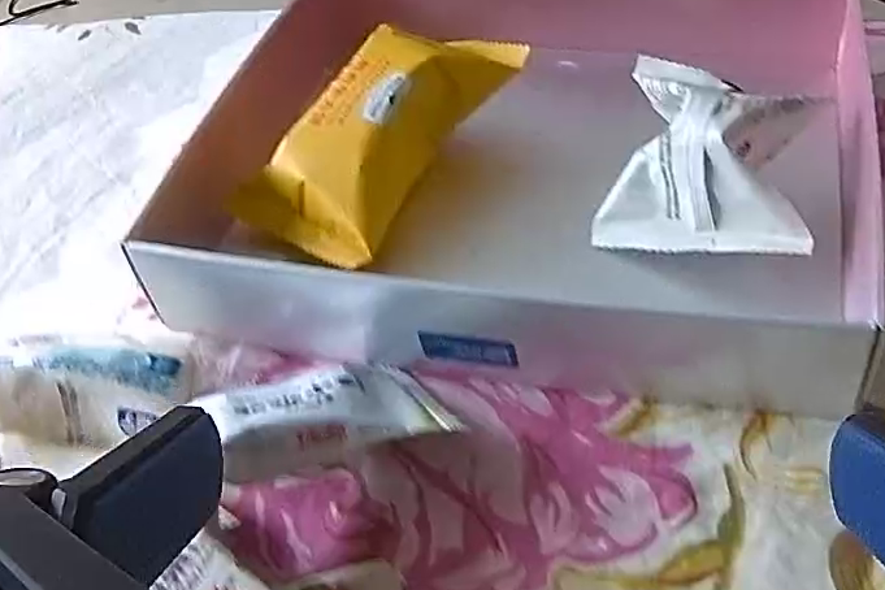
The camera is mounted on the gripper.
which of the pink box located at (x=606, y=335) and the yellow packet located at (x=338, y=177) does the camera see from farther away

the yellow packet

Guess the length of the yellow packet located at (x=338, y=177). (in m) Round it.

about 0.10 m

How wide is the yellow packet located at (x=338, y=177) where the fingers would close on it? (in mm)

about 50 mm

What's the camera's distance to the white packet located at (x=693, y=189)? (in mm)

about 329 mm

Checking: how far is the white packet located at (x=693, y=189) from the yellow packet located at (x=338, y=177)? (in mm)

about 127 mm

